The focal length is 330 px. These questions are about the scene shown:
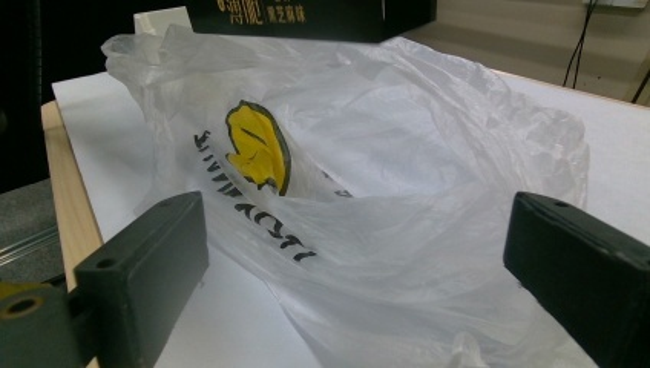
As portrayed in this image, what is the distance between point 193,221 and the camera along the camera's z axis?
3.34 inches

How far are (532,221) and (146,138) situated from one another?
1.240 feet

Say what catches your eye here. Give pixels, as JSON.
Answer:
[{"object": "bag", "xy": [368, 190]}, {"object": "box", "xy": [292, 17]}]

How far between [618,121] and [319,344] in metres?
0.37

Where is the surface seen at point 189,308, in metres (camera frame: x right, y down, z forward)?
(-0.079, 0.073, 0.194)

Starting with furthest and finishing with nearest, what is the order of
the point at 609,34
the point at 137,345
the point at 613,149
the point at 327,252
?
1. the point at 609,34
2. the point at 613,149
3. the point at 327,252
4. the point at 137,345

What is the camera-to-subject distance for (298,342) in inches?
6.90

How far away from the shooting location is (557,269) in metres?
0.08

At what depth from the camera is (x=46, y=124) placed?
1.401 feet

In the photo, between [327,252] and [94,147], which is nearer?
[327,252]

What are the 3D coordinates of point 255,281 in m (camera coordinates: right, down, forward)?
(-0.043, 0.061, 0.208)

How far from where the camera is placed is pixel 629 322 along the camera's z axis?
0.06 m

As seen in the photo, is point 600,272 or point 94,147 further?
point 94,147

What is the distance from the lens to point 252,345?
175 millimetres

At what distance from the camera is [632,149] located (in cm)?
29.7

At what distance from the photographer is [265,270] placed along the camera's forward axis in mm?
213

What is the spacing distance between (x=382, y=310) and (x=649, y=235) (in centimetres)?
18.9

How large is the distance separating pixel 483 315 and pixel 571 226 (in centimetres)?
12.7
